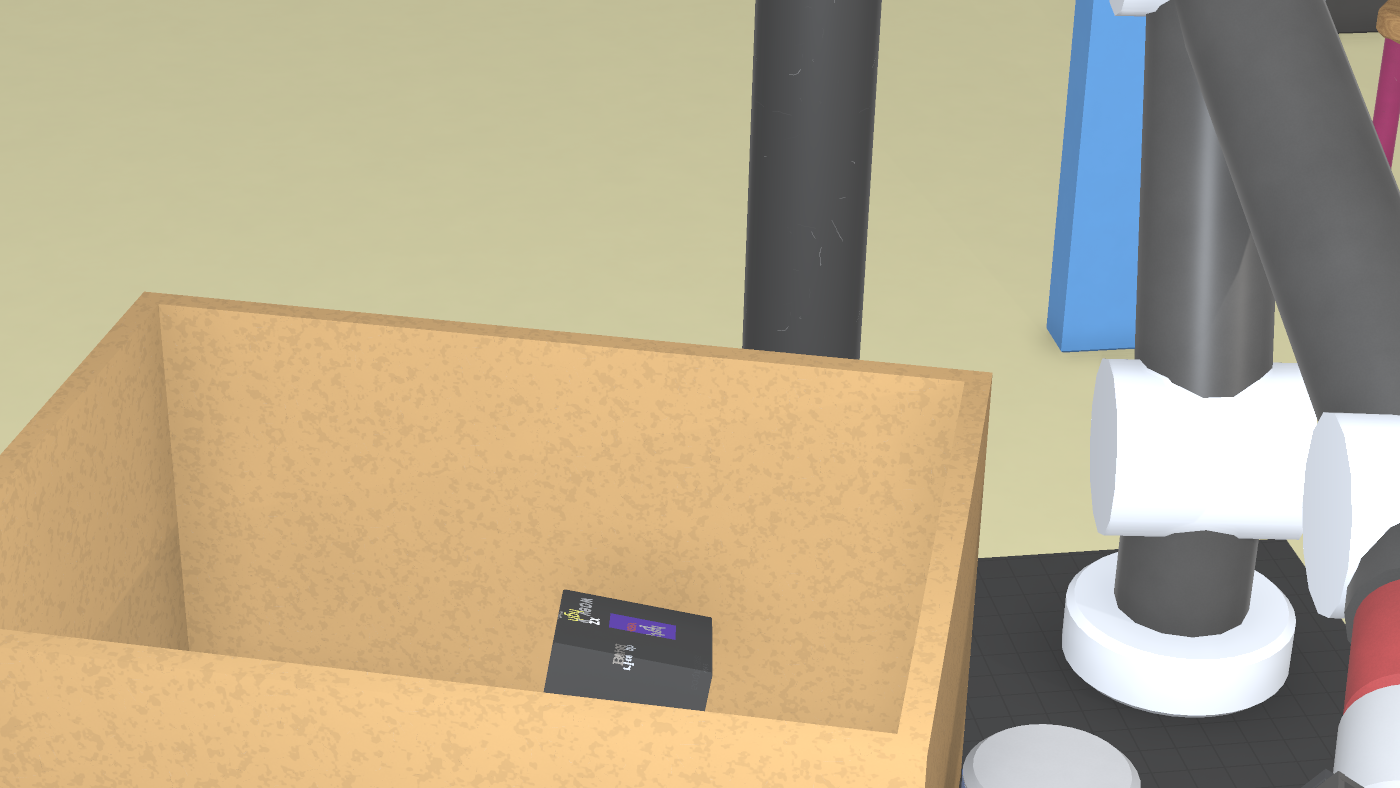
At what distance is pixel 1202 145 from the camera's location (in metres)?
1.244

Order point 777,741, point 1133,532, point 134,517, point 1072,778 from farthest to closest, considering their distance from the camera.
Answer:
point 1133,532 → point 134,517 → point 1072,778 → point 777,741

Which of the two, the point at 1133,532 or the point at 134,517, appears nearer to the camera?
the point at 134,517

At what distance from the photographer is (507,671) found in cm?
125.5

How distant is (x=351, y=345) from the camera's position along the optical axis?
1.187 metres

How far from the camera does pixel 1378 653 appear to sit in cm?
101.6

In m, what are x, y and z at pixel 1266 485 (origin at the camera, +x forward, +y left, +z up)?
(1.245, -0.276, -0.045)

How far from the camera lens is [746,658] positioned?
1.227 metres

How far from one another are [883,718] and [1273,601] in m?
0.238

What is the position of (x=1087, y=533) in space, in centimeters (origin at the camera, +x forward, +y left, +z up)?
(269.4, -40.8, -14.7)

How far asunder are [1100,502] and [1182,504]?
0.170ft

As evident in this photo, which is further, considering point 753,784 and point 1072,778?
point 1072,778

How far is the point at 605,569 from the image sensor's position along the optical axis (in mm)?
1218

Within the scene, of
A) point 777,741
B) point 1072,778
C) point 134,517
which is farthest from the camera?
point 134,517

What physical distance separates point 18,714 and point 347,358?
291 millimetres

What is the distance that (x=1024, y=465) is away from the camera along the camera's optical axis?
9.261 ft

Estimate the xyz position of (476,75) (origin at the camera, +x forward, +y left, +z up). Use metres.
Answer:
(3.879, 0.339, 0.483)

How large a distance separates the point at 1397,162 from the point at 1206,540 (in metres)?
2.508

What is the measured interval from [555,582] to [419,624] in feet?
0.249

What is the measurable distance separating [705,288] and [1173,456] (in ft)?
6.542

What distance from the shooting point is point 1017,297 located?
321.0cm

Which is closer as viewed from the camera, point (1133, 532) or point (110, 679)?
point (110, 679)

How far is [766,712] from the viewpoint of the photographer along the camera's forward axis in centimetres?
123.9
